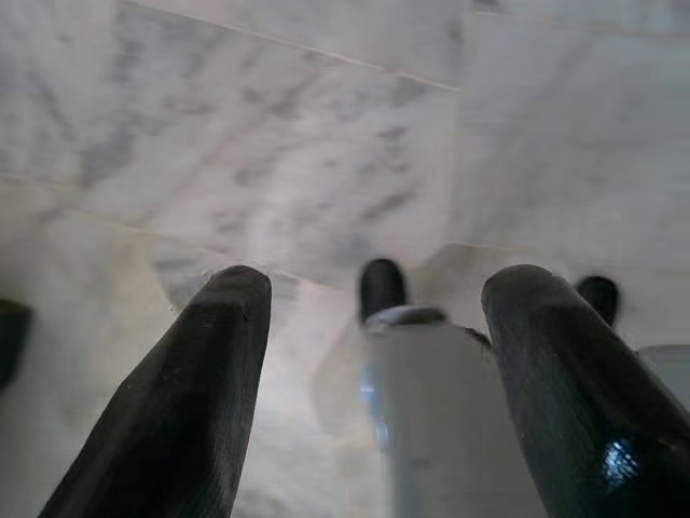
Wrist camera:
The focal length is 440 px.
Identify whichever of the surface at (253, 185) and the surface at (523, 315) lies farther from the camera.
The surface at (253, 185)
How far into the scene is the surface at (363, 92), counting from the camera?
0.613 metres
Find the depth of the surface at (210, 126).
0.629 metres
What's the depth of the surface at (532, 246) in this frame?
0.616 metres
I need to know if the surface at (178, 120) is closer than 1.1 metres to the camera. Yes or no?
Yes
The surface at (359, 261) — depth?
0.628 metres
